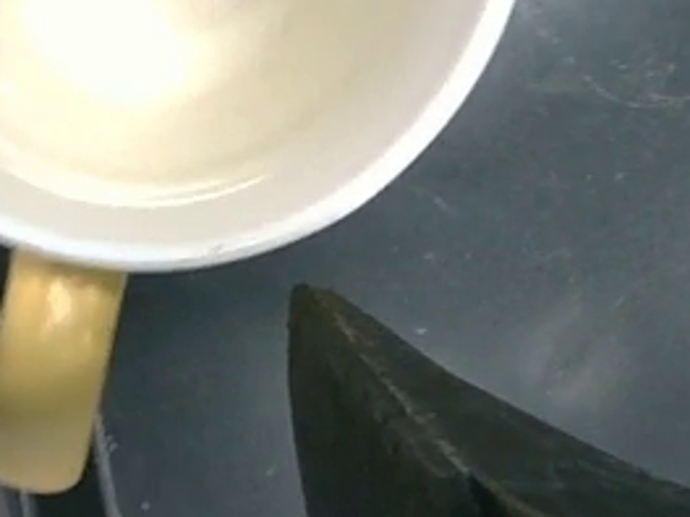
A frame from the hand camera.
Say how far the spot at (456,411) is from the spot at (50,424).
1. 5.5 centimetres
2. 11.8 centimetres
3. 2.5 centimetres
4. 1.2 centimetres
1
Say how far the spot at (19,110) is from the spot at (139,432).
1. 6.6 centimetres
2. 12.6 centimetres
2
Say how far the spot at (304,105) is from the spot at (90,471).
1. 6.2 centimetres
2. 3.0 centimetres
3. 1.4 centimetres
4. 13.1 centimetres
4
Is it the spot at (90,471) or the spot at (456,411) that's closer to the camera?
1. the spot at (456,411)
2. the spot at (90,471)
1
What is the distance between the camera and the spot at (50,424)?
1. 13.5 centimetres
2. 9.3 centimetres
1
